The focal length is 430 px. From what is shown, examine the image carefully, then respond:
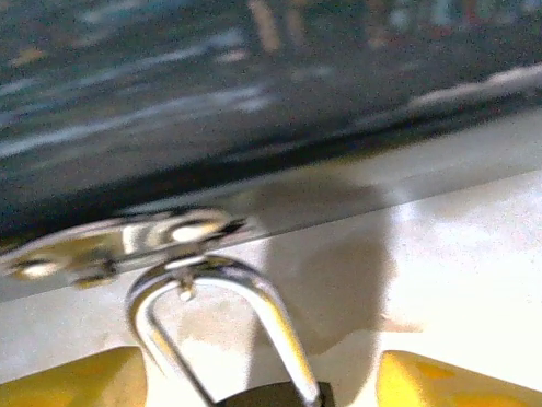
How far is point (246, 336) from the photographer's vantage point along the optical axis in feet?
0.37

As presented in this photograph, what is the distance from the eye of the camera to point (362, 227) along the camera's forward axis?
0.12m

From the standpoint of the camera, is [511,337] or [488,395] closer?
[488,395]

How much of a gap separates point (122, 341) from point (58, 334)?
0.062 ft

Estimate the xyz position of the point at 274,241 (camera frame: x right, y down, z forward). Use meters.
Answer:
(0.001, 0.010, 0.117)

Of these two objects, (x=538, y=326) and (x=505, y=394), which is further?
(x=538, y=326)

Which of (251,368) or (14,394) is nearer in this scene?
(14,394)

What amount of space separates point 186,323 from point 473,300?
75 millimetres

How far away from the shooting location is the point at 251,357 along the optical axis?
0.11 meters

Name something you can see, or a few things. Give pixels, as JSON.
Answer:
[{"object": "dark starry-night painted box", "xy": [134, 58]}, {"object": "thin silvery shackle", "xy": [290, 353]}]

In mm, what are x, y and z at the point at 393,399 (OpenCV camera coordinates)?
(25, 39, 86)

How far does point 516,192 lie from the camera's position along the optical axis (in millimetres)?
114

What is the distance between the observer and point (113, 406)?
2.95 inches

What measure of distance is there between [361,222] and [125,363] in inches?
2.67

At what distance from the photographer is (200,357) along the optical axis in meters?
0.11

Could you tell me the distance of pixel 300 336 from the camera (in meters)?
0.11

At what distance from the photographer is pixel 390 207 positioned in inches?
4.55

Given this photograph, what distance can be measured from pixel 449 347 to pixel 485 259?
0.96 inches
